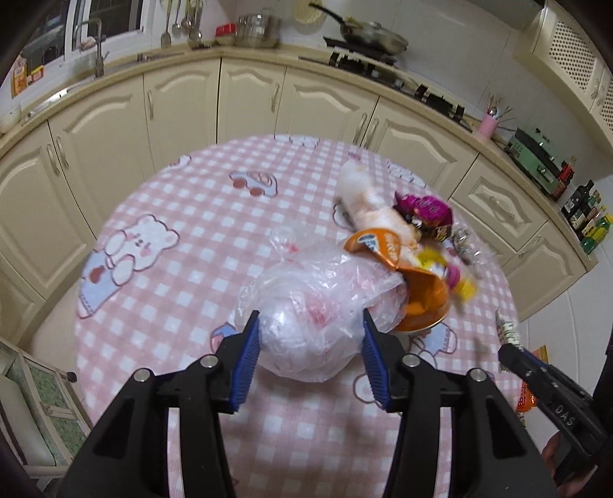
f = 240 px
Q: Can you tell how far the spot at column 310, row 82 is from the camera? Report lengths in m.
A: 0.744 metres
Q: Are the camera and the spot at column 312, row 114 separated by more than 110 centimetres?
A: no
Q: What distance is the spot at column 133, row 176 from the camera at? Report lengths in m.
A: 0.813 metres
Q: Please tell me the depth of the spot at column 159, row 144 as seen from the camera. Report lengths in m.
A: 0.848 metres
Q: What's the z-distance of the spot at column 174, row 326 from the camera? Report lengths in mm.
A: 158 millimetres
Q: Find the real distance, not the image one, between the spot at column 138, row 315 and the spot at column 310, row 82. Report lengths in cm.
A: 94.8 centimetres
